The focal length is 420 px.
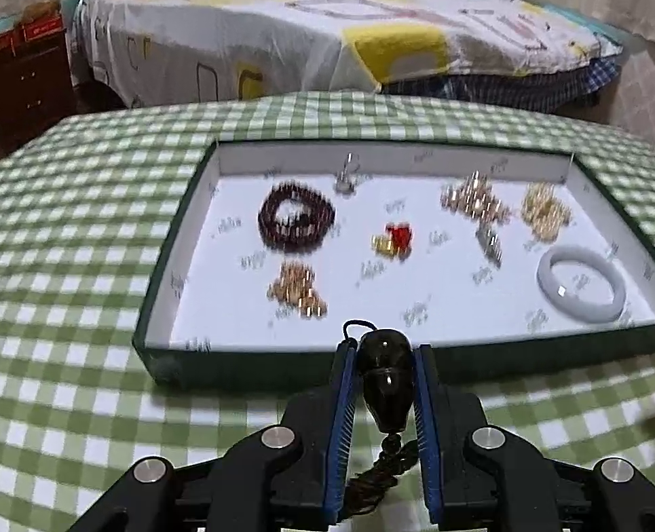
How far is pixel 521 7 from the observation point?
3.997ft

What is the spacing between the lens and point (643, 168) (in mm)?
405

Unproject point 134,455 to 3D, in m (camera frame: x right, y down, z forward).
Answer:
(-0.095, 0.090, 0.170)

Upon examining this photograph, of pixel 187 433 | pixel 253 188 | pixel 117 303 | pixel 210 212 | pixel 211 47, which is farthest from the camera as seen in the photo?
pixel 211 47

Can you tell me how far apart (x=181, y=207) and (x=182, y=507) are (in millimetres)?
220

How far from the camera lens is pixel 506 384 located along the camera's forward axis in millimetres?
200

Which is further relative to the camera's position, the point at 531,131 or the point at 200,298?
the point at 531,131

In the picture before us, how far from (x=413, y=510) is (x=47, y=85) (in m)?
2.166

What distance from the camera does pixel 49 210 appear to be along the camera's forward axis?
31.4cm

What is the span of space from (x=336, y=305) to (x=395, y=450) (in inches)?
5.22

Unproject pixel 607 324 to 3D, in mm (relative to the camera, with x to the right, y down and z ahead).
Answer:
(179, 39, 225)

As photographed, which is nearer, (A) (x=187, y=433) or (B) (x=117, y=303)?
(A) (x=187, y=433)

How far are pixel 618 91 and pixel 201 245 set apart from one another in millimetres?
1775

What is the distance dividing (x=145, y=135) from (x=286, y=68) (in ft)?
0.975

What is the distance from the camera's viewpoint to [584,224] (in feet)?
0.999

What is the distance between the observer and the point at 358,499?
107mm

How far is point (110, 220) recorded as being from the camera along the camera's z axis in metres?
0.302

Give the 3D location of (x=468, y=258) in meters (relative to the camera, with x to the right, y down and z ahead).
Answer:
(0.095, -0.005, 0.272)

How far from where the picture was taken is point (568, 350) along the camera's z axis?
0.189m

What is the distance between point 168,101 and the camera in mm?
1005

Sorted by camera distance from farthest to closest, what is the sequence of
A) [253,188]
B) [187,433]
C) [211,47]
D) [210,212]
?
[211,47] → [253,188] → [210,212] → [187,433]

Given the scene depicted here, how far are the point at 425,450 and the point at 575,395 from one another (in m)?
0.164

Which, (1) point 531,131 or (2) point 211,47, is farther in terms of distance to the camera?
(2) point 211,47
